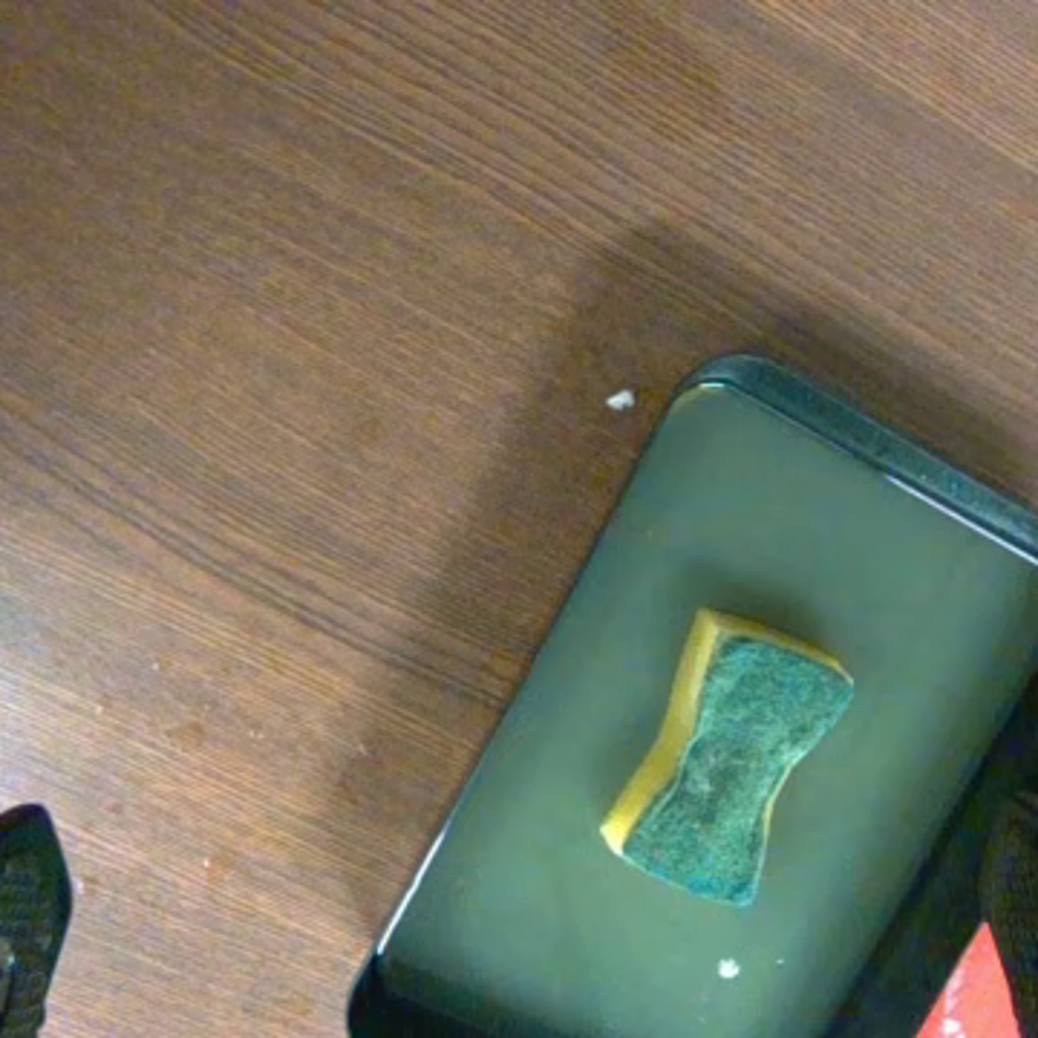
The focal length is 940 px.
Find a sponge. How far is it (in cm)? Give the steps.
Pixel: (730, 756)
Edge pixels: (671, 881), (783, 634)
Span in the image = √((783 − 671)² + (881 − 634)²) = 271 px
Actual span ≈ 9.6 cm
Depth = focal length × actual span ÷ span in the image = 940 × 9.6 ÷ 271 = 33.3 cm
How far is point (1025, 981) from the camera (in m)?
0.09
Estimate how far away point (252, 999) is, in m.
0.35
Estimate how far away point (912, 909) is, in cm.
35.9
